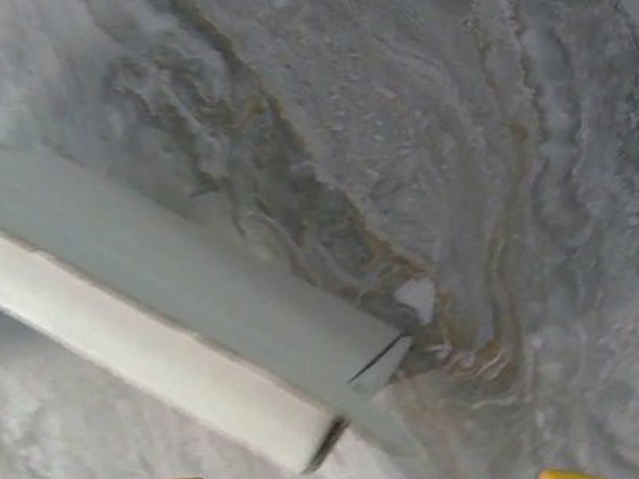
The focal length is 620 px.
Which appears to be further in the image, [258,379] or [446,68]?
[446,68]

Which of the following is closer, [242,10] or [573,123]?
[573,123]

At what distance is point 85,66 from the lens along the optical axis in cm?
37.6

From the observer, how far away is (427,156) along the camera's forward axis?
300 mm

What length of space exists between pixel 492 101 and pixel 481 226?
6.2cm

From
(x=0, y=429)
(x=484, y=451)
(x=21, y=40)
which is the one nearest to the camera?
(x=484, y=451)

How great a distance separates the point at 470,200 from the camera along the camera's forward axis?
289 mm

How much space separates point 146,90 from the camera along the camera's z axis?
1.179 feet

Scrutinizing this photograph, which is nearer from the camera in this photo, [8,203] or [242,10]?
[8,203]

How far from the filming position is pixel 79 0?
38.6 centimetres

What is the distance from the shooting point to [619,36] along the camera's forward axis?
279mm

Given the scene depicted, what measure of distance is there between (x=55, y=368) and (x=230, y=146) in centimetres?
15.7

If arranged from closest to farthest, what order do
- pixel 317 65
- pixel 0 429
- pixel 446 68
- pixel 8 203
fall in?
pixel 8 203
pixel 446 68
pixel 317 65
pixel 0 429

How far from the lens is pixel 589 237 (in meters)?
0.269

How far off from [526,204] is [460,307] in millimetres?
57

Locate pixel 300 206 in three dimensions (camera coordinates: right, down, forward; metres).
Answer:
(-0.009, -0.016, 0.317)

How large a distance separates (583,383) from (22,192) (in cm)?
23.5

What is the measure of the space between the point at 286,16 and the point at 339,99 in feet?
0.193

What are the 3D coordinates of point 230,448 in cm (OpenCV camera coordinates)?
(-4.5, 10.5, 30.8)

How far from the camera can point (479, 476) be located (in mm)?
266

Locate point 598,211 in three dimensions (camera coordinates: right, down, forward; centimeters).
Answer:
(12.7, -1.3, 26.9)

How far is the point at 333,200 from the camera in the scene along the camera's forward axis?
312mm

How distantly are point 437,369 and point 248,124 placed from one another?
0.162m
